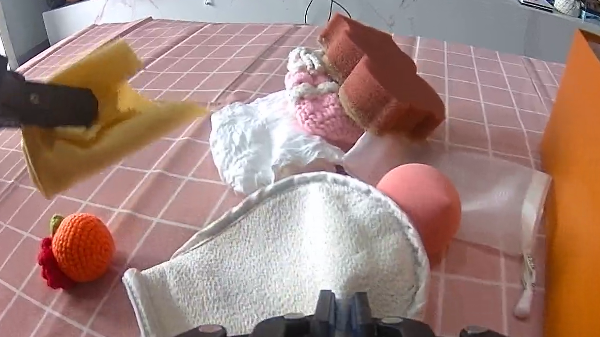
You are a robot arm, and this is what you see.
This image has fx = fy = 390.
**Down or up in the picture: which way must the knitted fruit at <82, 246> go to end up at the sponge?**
Up.

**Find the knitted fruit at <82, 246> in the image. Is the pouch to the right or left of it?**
Right.

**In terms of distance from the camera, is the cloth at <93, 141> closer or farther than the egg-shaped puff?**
Closer.

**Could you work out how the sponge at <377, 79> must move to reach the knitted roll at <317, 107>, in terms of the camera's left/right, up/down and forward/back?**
0.040 m to the left, 0.012 m down and 0.029 m forward.

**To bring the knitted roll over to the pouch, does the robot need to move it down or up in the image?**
Down.

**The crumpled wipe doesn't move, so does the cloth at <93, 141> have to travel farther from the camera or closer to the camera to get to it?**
Farther.

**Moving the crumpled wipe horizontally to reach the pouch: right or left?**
Right.

